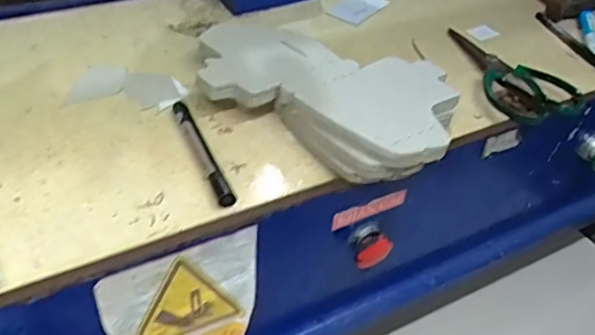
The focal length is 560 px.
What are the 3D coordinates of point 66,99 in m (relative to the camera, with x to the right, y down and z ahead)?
(-0.228, -0.067, 0.558)

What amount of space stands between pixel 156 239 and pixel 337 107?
7.33 inches

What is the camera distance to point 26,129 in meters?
0.516

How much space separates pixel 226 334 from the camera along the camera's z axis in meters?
0.528

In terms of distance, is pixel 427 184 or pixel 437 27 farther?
pixel 437 27

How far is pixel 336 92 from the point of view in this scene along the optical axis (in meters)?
0.507

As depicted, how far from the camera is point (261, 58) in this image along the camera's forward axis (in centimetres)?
55.7

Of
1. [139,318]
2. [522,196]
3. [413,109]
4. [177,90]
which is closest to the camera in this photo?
[139,318]

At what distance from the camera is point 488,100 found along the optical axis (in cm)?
56.5

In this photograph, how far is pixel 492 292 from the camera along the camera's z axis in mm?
787

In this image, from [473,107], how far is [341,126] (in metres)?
0.184

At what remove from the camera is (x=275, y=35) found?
0.599 metres

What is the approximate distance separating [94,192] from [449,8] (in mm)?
675

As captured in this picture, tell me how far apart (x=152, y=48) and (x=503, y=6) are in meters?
0.507

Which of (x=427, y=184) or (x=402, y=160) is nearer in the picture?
(x=402, y=160)

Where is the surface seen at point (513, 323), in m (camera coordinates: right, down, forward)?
(0.294, 0.212, 0.768)

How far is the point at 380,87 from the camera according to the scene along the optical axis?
515 mm

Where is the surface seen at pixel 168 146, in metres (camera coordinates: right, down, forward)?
(-0.117, -0.019, 0.513)

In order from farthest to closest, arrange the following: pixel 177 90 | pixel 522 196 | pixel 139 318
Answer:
pixel 522 196, pixel 177 90, pixel 139 318

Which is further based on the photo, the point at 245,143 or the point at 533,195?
the point at 533,195

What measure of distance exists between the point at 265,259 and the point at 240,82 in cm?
16.4

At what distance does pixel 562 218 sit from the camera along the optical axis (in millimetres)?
739

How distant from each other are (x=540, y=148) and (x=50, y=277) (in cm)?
49.0
